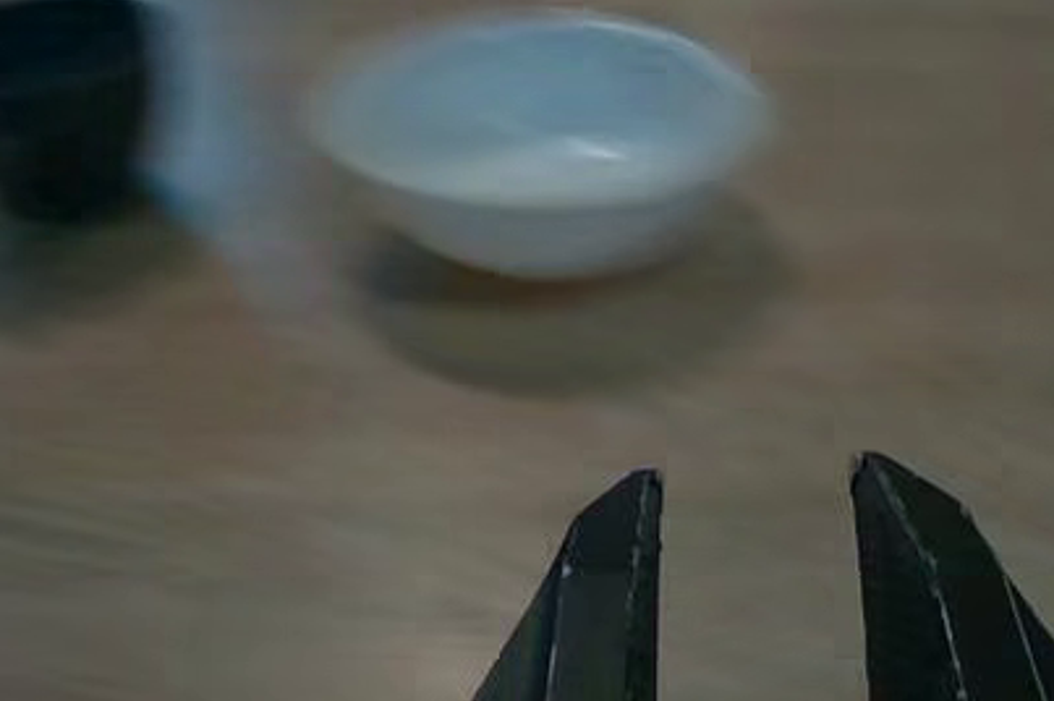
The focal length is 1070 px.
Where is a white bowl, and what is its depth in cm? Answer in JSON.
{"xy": [542, 145], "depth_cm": 40.2}
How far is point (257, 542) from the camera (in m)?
0.255
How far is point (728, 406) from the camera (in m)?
0.297
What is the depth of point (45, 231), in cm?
36.4
